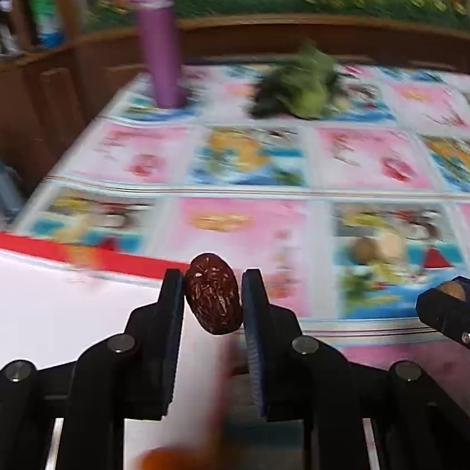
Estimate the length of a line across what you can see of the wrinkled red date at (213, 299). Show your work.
True size ≈ 3.3 cm
Opposite edges: (204, 253), (220, 334)
Size in pixels = √((220 - 204)² + (334 - 253)²) = 83 px
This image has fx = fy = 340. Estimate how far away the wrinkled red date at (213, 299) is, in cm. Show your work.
Distance = focal length · true size / size in pixels = 340 · 3.3 / 83 = 13.5 cm
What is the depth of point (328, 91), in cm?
43.5
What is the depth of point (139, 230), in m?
0.311
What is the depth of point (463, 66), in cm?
106.7
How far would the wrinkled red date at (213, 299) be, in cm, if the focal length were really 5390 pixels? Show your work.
Distance = focal length · true size / size in pixels = 5390 · 3.3 / 83 = 214.3 cm
